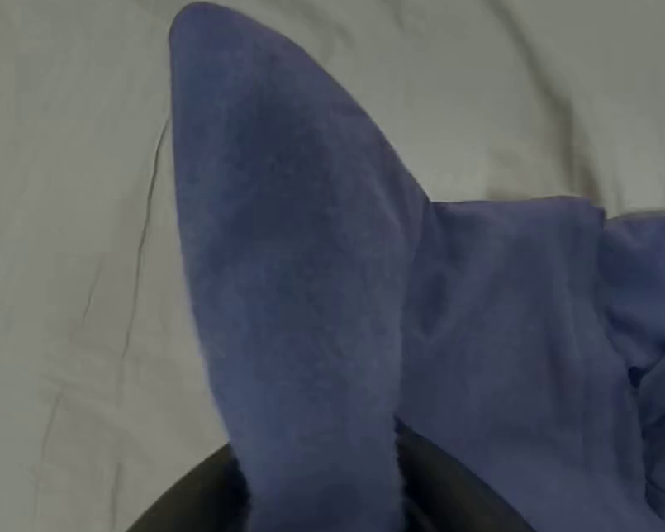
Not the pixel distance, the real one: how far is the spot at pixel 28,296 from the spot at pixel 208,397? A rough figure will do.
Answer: 5 inches
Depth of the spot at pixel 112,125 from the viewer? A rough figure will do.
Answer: 11 inches
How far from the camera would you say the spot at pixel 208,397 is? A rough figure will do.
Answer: 9 inches
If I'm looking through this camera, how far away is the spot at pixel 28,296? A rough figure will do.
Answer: 10 inches
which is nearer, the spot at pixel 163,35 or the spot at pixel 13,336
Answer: the spot at pixel 13,336
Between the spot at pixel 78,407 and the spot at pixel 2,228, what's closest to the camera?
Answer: the spot at pixel 78,407
